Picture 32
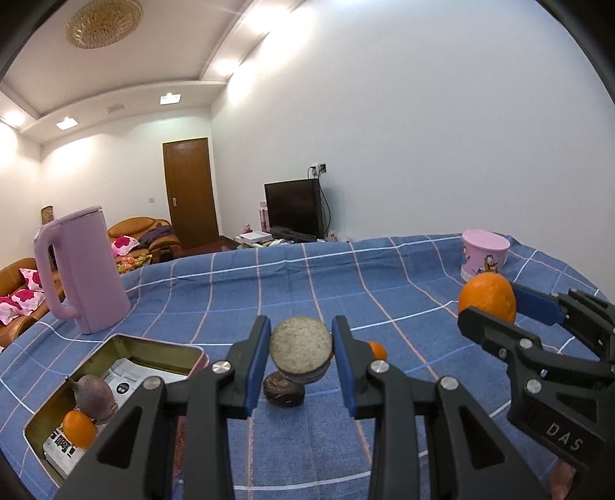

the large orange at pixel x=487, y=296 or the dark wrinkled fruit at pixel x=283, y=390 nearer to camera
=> The large orange.
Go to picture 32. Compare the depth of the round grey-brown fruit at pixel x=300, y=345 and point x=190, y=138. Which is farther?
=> Point x=190, y=138.
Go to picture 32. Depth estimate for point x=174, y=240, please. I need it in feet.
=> 9.6 ft.
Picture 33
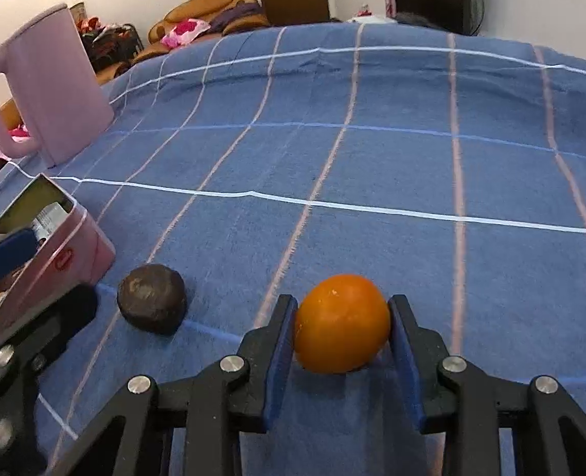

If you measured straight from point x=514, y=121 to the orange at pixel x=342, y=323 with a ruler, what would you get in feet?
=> 0.7 ft.
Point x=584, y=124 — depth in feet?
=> 0.6 ft.
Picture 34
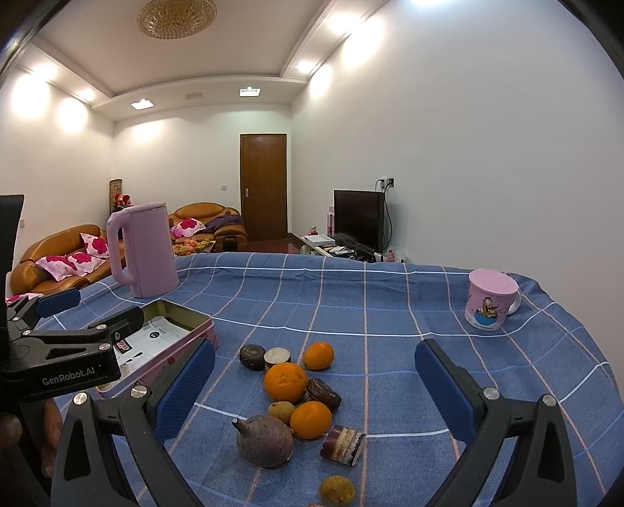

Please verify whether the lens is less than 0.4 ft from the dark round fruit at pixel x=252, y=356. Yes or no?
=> No.
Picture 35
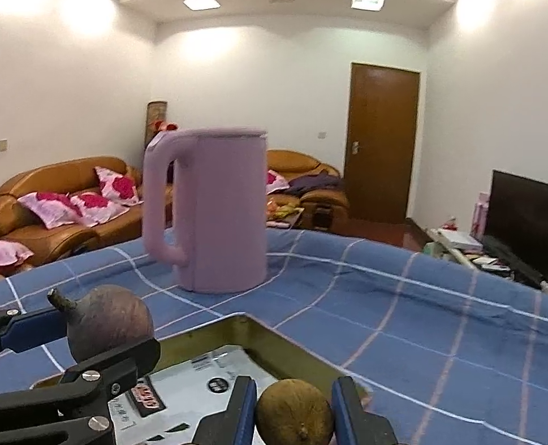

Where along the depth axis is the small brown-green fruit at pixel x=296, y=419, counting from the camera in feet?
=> 0.3 ft.
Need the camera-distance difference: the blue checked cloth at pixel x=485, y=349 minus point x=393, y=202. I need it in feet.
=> -13.0 ft.
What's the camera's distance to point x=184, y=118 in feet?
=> 14.4 ft.
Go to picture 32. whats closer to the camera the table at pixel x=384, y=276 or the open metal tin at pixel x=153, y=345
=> The open metal tin.
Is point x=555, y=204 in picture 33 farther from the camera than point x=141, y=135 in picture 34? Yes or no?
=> No.
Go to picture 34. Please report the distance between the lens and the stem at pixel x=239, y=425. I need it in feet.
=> 0.5 ft.
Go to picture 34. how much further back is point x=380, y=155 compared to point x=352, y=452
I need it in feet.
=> 5.3 ft.
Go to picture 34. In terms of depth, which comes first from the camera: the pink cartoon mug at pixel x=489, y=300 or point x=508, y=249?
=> The pink cartoon mug at pixel x=489, y=300.
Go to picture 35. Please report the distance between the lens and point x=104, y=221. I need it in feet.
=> 7.6 ft.
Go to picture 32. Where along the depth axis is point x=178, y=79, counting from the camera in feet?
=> 7.6 ft.
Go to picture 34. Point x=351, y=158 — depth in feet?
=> 7.2 ft.
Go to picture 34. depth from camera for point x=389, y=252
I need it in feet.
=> 5.4 ft.
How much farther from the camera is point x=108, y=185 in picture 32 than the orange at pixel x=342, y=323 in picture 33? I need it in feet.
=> 8.9 ft.
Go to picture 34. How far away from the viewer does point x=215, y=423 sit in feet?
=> 0.6 ft.
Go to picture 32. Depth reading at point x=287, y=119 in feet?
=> 6.0 ft.
